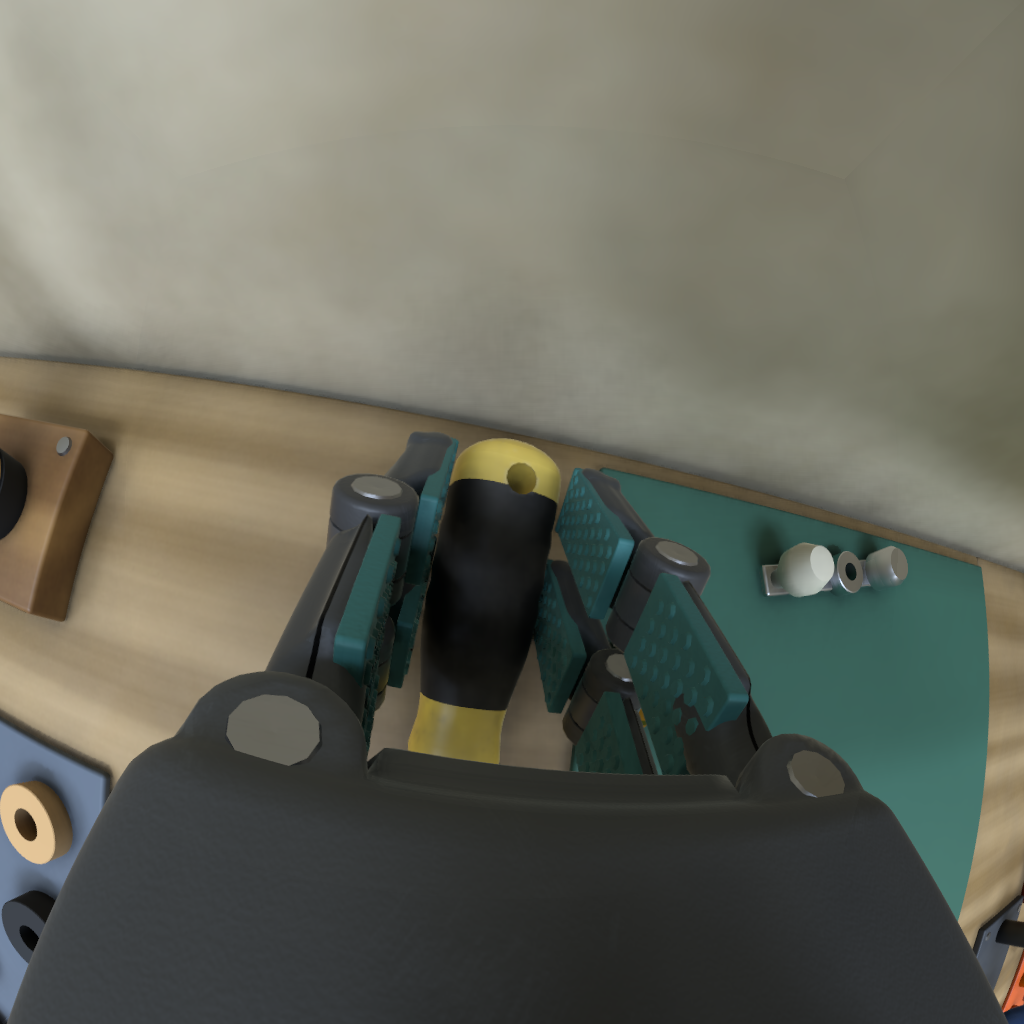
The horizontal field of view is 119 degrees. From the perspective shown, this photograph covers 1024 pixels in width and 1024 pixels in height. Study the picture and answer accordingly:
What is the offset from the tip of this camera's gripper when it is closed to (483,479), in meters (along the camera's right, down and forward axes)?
(-0.004, -0.022, 0.005)

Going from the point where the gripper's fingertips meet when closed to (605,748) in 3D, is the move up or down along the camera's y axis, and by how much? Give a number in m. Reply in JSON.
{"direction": "down", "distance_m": 0.033}

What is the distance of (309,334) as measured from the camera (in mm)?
151

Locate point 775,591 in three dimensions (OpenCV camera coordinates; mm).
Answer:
(111, 33, 185)

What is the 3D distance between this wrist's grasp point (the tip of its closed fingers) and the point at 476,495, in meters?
0.019

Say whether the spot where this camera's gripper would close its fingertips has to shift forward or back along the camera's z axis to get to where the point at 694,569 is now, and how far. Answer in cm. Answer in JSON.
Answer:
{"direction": "back", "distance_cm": 3.9}

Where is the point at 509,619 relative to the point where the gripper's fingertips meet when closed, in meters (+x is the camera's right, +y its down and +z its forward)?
(0.003, 0.016, 0.000)

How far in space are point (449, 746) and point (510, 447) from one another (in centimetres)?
8.4

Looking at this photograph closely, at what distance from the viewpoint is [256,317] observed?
14.3 centimetres

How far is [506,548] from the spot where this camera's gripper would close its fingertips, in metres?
0.005

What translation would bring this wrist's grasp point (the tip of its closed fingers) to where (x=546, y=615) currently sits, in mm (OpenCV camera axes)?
(13, 15, 4)

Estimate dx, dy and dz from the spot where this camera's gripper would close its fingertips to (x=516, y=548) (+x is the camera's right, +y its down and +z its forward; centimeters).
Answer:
(0.5, -0.3, 0.4)

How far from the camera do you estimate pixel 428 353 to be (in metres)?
0.157

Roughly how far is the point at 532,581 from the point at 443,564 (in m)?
0.025

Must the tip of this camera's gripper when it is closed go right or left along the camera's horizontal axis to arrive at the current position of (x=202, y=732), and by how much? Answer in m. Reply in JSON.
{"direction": "left", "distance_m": 0.021}

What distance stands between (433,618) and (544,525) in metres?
0.040

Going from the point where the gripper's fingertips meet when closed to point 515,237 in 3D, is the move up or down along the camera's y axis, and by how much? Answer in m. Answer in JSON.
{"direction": "up", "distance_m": 0.080}

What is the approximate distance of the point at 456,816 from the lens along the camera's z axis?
3.1 centimetres

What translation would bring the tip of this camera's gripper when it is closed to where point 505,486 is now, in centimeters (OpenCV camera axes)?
(0.2, -2.0, 0.5)

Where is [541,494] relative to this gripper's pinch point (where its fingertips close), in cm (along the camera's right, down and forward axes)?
(1.2, -1.8, 0.9)
